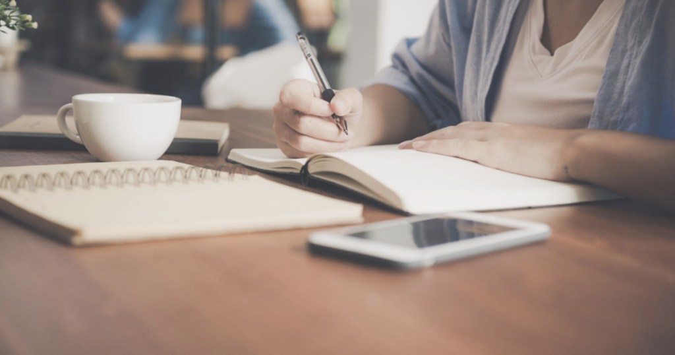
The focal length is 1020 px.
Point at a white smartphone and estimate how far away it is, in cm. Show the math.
Pixel: (427, 239)
Endpoints: (310, 247), (549, 230)
Apparent size = sqrt((549 - 310)^2 + (247 - 230)^2) = 240 px
Real size: about 14.7 cm
Distance from the camera = focal length * real size / apparent size = 1020 * 14.7 / 240 = 62.5 cm
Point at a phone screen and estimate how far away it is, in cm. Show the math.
Pixel: (431, 233)
Endpoints: (352, 235), (513, 228)
Apparent size = sqrt((513 - 352)^2 + (235 - 228)^2) = 161 px
Real size: about 10.1 cm
Distance from the camera = focal length * real size / apparent size = 1020 * 10.1 / 161 = 64.0 cm
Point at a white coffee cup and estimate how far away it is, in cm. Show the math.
Pixel: (122, 125)
Endpoints: (58, 123), (176, 126)
Apparent size = sqrt((176 - 58)^2 + (126 - 123)^2) = 118 px
Real size: about 9.7 cm
Distance from the camera = focal length * real size / apparent size = 1020 * 9.7 / 118 = 83.8 cm
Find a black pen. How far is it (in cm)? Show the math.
Pixel: (320, 78)
Endpoints: (298, 32), (345, 133)
Apparent size = sqrt((345 - 298)^2 + (133 - 32)^2) = 111 px
Real size: about 10.1 cm
Distance from the camera = focal length * real size / apparent size = 1020 * 10.1 / 111 = 92.8 cm
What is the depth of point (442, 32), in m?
1.215
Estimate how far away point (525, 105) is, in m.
1.082
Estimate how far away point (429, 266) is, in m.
0.604
